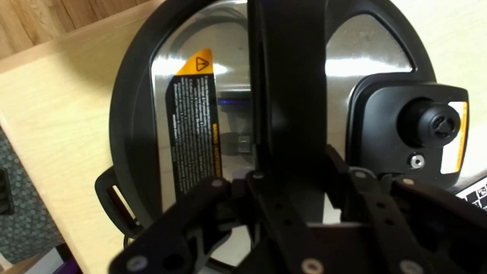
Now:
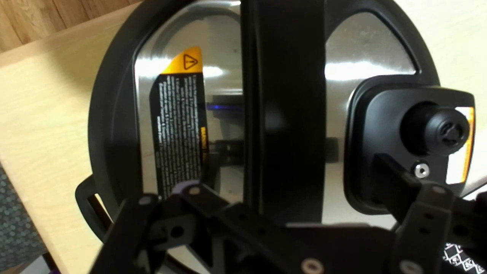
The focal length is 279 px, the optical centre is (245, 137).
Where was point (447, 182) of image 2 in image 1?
[442, 171]
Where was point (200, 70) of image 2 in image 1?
[211, 72]
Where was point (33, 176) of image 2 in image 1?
[50, 170]
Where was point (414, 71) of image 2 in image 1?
[410, 69]
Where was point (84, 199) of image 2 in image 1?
[103, 190]
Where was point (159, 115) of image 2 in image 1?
[174, 114]
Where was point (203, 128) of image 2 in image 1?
[214, 124]
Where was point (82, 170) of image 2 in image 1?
[95, 164]
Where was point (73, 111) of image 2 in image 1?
[86, 108]
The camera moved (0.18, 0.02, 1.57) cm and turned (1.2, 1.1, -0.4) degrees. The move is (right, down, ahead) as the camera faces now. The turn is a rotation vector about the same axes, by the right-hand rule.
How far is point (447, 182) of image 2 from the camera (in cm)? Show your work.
In image 1: (442, 171)
Lens distortion: small
Corrected for the turn = (442, 171) rotated by (-1.2, -1.1, 0.4) degrees = (434, 178)
Disparity in x = 434 - 447 = -13 px
Pixels from centre = 434 - 245 = 189 px
Depth = (focal length × move right - pixels from centre × move ahead) / disparity = (279 × 0.18 - 189 × 1.57) / (-13) = (50.22 - 296.73) / (-13) = -246.51 / (-13) = 19.0 cm
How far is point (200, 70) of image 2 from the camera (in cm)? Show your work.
In image 1: (211, 72)
Lens distortion: small
Corrected for the turn = (211, 72) rotated by (-1.2, -1.1, 0.4) degrees = (206, 78)
Disparity in y = 78 - 70 = 8 px, too small to triangulate
Depth ≈ 16.8 cm
